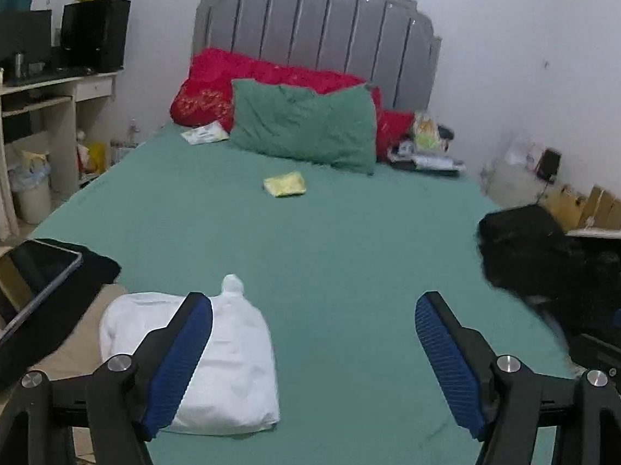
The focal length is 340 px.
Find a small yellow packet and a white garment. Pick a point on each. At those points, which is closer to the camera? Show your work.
Small yellow packet: pixel (286, 183), depth ≈ 102.7 cm
White garment: pixel (231, 357), depth ≈ 38.2 cm
Compare the depths: 38.2 < 102.7
Closer: white garment
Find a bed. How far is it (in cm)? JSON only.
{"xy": [335, 241], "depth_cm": 81.5}
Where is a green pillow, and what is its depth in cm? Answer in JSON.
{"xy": [305, 124], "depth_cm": 134.1}
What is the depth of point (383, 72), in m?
1.913
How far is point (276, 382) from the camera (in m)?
0.424
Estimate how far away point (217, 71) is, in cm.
152.6
